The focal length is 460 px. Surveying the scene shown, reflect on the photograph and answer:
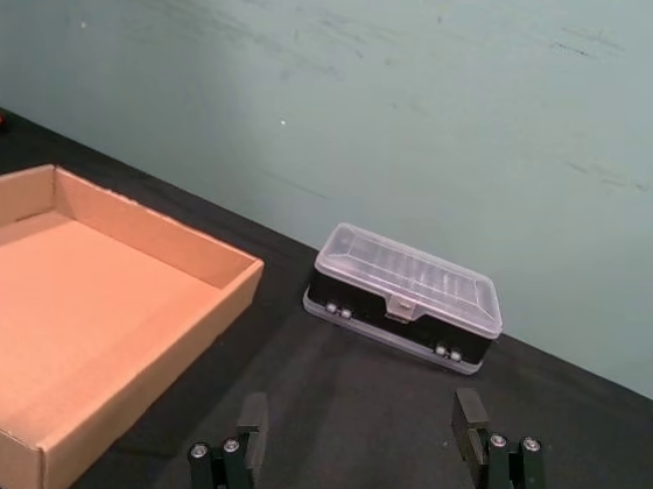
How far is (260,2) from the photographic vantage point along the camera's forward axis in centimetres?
67.5

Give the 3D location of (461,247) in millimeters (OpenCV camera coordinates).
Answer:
(204, 5, 697)

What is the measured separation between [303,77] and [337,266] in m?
0.43

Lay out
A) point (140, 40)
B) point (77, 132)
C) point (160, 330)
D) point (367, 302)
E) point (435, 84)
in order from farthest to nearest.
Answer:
1. point (77, 132)
2. point (140, 40)
3. point (435, 84)
4. point (367, 302)
5. point (160, 330)

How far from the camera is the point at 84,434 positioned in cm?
19.6

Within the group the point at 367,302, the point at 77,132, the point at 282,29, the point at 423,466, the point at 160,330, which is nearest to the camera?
the point at 423,466

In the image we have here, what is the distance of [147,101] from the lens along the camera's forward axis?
0.80 m

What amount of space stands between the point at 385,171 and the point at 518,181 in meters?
0.19

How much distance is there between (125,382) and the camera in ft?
0.70

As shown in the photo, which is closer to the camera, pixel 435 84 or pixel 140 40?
pixel 435 84

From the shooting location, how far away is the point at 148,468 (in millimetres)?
223

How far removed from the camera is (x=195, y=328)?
0.882 feet

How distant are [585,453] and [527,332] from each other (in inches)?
15.60

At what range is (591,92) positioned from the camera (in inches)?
22.50

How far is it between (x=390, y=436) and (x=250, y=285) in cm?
14.3

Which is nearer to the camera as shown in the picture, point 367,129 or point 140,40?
point 367,129

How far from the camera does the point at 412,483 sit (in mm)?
262

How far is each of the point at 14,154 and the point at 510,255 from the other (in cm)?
63.2

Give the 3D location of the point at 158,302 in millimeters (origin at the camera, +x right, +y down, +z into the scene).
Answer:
(-122, 42, 331)

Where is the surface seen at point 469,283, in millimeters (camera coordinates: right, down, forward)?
(126, 34, 403)

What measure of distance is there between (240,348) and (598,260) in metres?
0.54

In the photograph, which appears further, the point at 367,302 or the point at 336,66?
the point at 336,66

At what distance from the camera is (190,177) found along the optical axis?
2.700 feet
